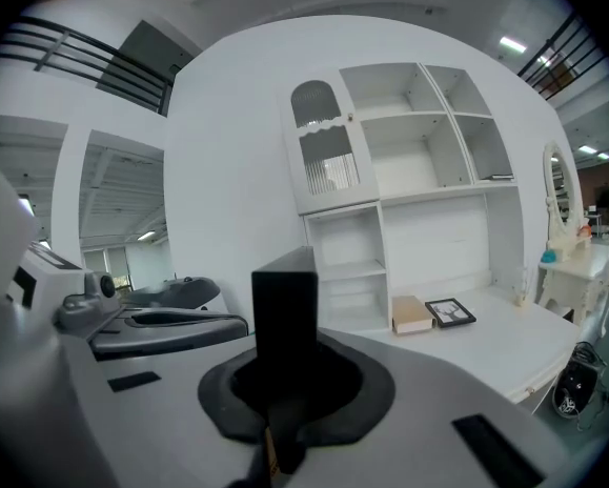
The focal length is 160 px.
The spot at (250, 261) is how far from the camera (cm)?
95.8 cm

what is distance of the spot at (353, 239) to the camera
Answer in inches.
30.5 in

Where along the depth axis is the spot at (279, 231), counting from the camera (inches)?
34.8 in

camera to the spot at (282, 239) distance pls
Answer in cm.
88.2 cm

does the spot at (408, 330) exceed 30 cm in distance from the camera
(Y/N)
Y

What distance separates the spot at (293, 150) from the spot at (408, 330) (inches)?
31.9 in

